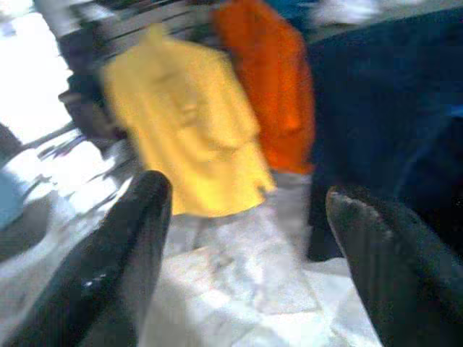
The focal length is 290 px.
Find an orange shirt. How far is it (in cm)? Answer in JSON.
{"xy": [268, 47], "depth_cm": 91.3}
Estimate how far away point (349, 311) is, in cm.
81.1
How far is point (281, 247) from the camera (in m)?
1.028
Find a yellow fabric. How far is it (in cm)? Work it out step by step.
Position in the image: (197, 137)
Opposite edges: (146, 36), (234, 212)
Apparent span = √((234 - 146)² + (212 - 36)²) = 197 px
Physical span ≈ 61.4 cm
Depth = focal length × physical span / apparent span = 290 × 61.4 / 197 = 90.4 cm
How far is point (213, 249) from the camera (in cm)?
110.4
